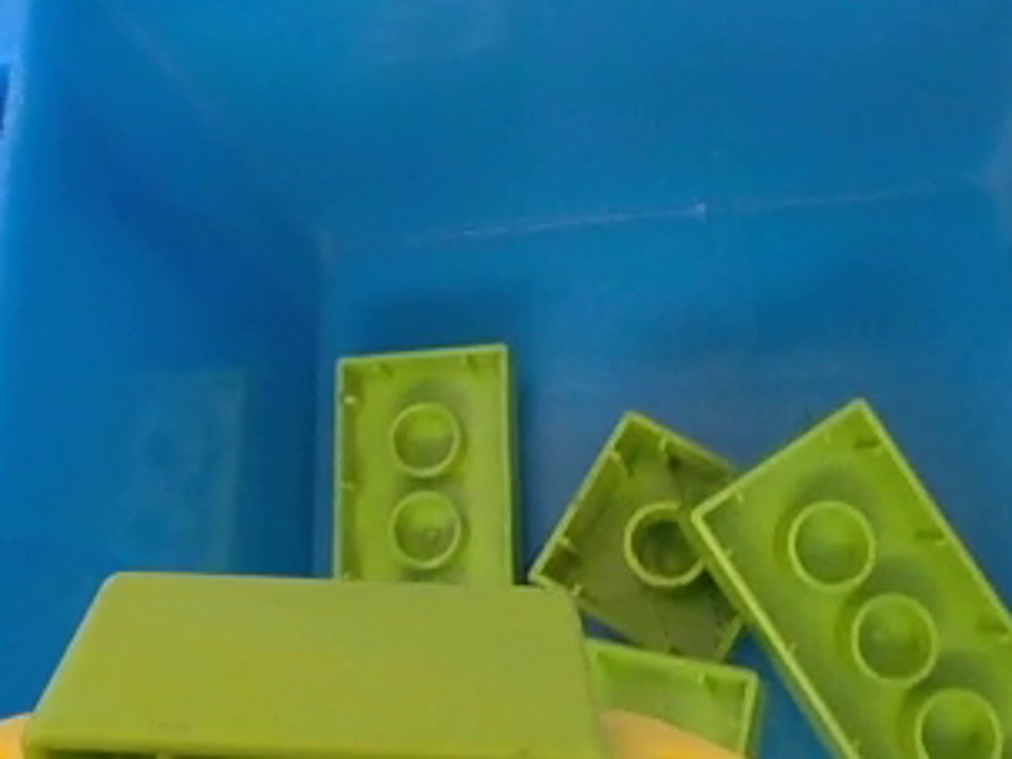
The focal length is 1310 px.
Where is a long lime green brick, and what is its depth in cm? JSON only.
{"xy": [833, 546], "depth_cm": 18.6}
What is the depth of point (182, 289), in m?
0.20
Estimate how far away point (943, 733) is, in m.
0.18
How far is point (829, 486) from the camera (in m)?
0.19
